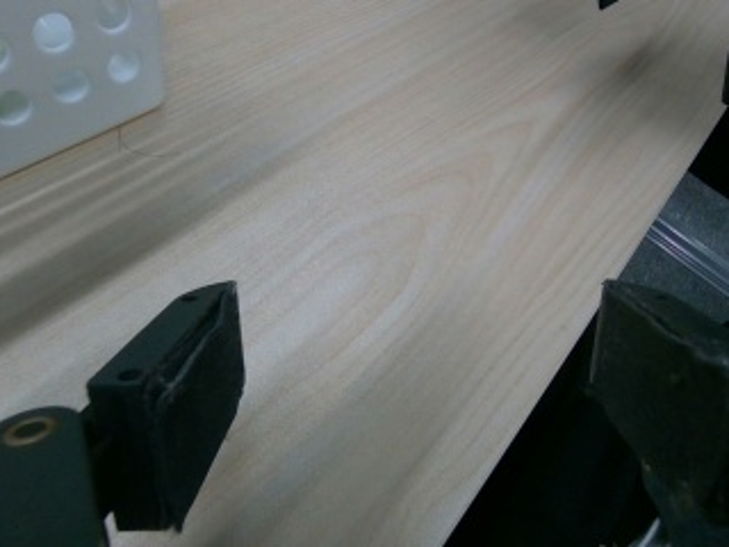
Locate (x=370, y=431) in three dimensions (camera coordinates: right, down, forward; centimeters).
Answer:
(0.1, 3.9, 12.3)

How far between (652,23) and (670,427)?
295 mm

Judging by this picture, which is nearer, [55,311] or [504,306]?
[55,311]

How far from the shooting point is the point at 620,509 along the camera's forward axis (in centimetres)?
20.8

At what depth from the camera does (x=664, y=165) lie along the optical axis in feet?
0.69

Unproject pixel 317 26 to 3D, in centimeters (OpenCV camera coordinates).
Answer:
(-1.9, -10.2, 20.4)

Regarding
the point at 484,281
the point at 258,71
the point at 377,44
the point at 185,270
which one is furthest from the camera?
the point at 377,44

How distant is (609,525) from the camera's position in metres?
0.20

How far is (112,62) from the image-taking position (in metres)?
0.13

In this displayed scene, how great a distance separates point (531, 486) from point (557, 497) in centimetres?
1.3

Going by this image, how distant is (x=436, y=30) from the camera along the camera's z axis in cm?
22.3

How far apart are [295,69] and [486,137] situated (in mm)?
78

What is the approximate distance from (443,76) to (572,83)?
0.224 feet

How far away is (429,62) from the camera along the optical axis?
209 millimetres

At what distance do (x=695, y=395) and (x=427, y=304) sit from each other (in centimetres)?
8.5

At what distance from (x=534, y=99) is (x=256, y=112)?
0.12 metres

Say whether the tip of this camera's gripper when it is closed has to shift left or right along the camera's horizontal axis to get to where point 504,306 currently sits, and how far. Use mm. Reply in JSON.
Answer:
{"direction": "right", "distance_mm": 30}

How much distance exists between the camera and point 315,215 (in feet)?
0.50

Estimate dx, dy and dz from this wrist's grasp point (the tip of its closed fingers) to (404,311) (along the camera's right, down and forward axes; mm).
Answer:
(-2, 3, 30)

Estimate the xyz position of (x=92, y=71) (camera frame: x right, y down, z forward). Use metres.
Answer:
(-0.071, -0.052, 0.130)

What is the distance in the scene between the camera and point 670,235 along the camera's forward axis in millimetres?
994

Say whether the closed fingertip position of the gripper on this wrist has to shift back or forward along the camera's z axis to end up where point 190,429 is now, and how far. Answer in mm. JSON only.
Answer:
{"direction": "back", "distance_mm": 42}

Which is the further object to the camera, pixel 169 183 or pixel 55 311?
pixel 169 183

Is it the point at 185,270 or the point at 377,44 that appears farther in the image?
the point at 377,44

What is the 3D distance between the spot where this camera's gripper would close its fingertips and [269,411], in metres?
0.04

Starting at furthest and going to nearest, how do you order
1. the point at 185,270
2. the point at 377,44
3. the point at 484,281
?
the point at 377,44 > the point at 484,281 > the point at 185,270

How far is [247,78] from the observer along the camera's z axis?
178 millimetres
